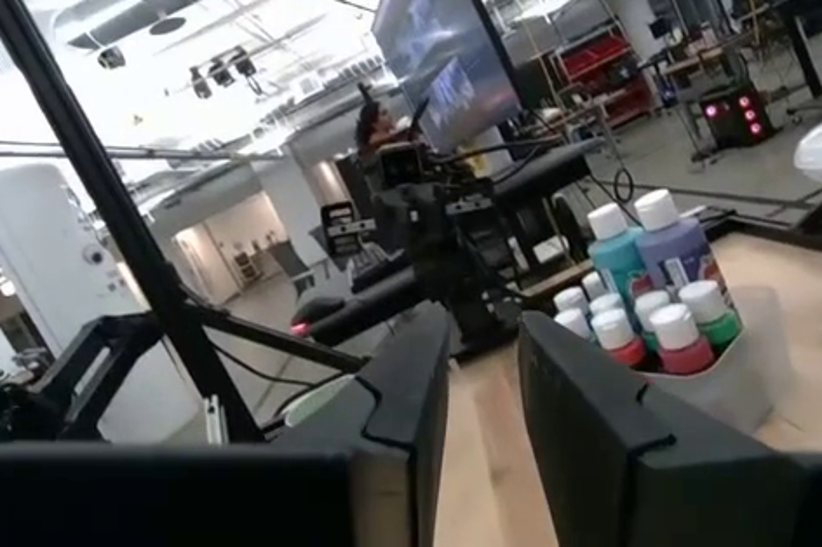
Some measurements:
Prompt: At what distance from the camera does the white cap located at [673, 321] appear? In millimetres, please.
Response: Around 379 mm.

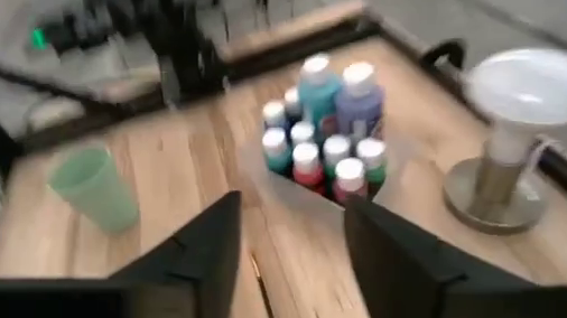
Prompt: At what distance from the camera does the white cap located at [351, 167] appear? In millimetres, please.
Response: Around 361 mm.

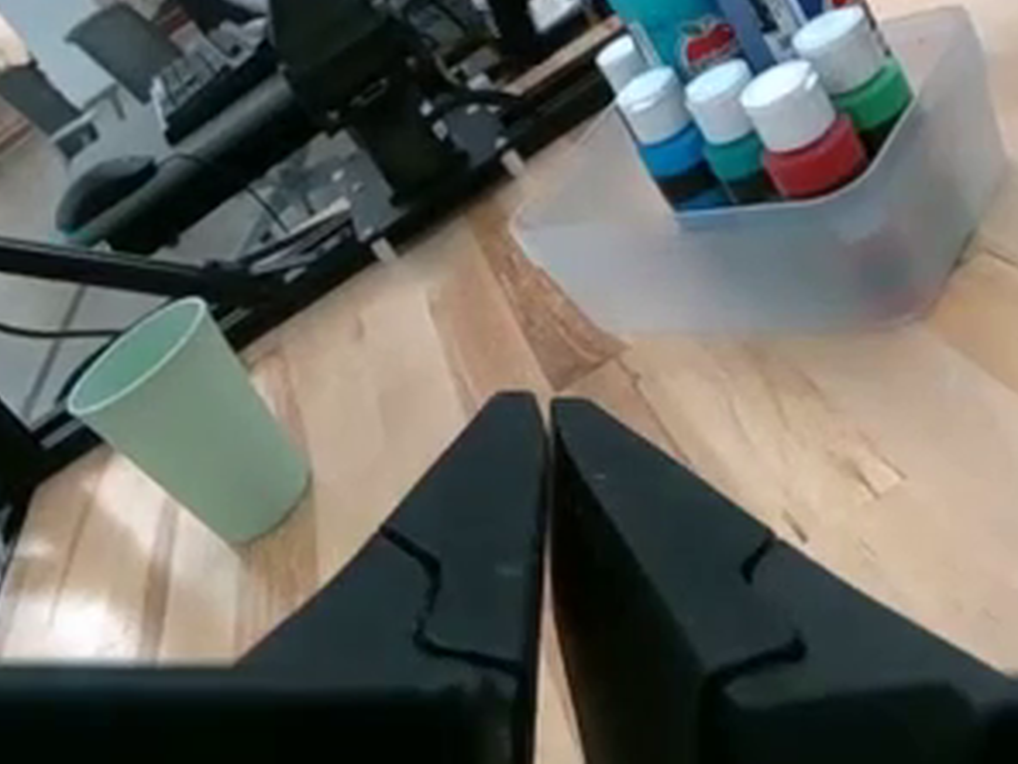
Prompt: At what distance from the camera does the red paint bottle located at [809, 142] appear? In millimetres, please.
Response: Around 391 mm.

